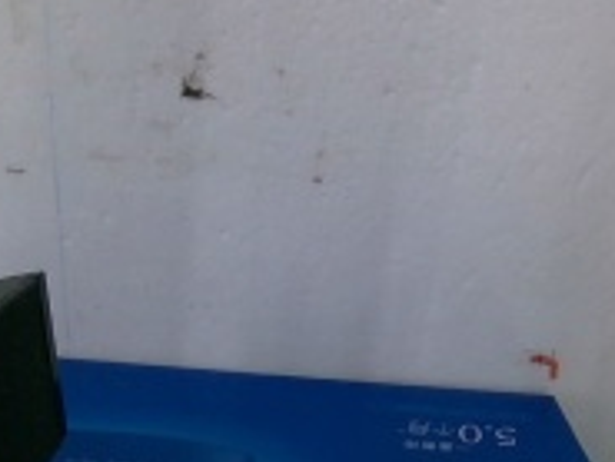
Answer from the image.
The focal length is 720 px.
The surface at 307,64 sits 8.1 inches from the camera.
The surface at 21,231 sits 8.7 inches from the camera.
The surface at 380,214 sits 8.5 inches from the camera.
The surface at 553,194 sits 8.3 inches from the camera.
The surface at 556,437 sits 7.9 inches from the camera.
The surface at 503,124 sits 8.1 inches from the camera.
